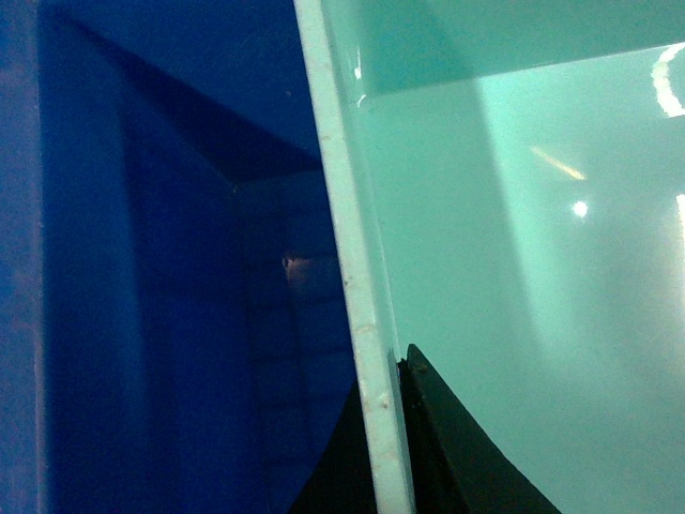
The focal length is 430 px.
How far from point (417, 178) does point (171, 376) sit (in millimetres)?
124

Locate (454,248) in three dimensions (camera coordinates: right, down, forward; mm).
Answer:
(38, -7, 159)

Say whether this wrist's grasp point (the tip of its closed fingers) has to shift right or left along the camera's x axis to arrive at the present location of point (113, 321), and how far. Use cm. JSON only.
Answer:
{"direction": "left", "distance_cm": 8.8}

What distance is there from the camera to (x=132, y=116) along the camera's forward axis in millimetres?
178

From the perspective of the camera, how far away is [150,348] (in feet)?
0.53

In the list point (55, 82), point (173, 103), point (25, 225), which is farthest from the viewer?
point (173, 103)

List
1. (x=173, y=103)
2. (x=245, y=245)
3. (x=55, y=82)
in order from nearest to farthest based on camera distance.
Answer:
(x=55, y=82), (x=173, y=103), (x=245, y=245)

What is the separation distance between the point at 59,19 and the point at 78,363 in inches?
4.42

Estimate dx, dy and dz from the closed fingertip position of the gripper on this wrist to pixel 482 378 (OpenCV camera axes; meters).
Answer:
(0.036, 0.015, 0.048)

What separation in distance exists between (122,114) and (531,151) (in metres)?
0.16

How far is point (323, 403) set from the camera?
0.823ft

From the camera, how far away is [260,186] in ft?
0.90

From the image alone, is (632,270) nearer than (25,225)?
No

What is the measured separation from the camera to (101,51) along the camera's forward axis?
0.16 m

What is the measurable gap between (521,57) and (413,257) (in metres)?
0.08

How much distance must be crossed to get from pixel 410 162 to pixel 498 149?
32 millimetres

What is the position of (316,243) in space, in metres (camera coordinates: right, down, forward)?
(-0.022, -0.015, 0.268)

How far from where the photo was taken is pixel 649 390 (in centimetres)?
15.6

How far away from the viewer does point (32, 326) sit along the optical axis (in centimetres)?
11.5

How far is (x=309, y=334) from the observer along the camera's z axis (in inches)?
10.20

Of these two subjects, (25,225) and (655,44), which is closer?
(25,225)

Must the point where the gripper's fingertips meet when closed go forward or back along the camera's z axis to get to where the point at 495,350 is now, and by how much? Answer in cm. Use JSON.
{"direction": "forward", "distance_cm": 4.8}

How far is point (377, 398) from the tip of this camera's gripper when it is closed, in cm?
3.0

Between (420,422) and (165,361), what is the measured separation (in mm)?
126

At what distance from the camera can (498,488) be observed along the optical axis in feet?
0.21

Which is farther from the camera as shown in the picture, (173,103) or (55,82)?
(173,103)

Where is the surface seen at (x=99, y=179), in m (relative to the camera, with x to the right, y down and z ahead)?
(-0.088, -0.031, 0.151)
